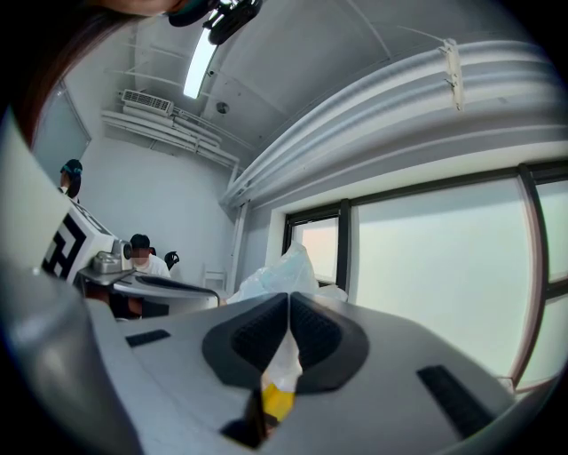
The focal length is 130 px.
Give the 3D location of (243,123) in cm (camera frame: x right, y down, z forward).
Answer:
(-78.8, -183.0, 199.6)

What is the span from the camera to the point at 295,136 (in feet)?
2.738

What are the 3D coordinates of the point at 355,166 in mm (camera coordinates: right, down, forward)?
(557, -488, 978)

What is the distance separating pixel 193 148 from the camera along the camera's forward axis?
1.817 m

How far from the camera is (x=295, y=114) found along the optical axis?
164.3 cm

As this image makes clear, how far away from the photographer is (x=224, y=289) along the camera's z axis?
217.2 centimetres

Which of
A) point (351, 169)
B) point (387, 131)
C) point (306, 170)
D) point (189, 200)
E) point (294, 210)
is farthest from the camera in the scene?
point (189, 200)

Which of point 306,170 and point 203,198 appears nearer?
point 306,170

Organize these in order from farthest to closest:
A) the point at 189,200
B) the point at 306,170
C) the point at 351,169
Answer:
the point at 189,200 > the point at 306,170 > the point at 351,169

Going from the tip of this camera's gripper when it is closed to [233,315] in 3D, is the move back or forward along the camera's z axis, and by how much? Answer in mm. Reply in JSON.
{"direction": "back", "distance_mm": 44}

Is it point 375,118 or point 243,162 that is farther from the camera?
point 243,162

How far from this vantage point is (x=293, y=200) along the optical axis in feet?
4.995

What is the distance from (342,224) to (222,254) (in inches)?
82.86

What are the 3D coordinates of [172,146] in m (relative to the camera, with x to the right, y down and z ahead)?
(-2.132, -1.480, 1.803)

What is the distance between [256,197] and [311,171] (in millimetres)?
1008

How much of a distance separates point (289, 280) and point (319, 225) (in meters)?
1.507

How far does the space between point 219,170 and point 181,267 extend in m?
1.946

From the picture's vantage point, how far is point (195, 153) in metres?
1.911

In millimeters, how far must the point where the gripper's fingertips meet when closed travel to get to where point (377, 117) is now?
985

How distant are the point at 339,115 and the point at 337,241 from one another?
1109mm

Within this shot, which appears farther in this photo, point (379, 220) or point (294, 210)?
point (294, 210)

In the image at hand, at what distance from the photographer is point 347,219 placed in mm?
1214

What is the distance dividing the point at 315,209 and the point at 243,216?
3.982ft

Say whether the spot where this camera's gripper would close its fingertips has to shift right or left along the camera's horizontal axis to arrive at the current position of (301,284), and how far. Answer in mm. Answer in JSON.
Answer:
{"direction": "right", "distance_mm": 20}

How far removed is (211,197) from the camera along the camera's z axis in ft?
7.462

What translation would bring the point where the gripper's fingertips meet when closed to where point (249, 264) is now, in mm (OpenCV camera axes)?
(-585, 549, 1904)

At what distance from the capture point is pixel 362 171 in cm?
92.0
